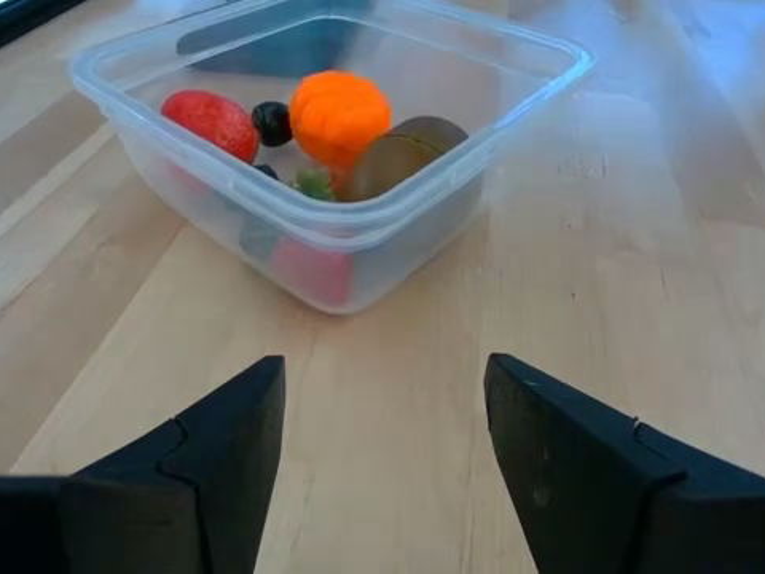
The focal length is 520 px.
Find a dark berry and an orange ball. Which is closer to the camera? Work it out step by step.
Dark berry: at (270, 117), depth ≈ 26.9 cm
Orange ball: at (340, 109), depth ≈ 24.5 cm
Comparison: 24.5 < 26.9
Closer to the camera: orange ball
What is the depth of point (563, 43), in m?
0.215
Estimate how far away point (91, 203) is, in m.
0.263
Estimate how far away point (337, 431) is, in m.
0.173
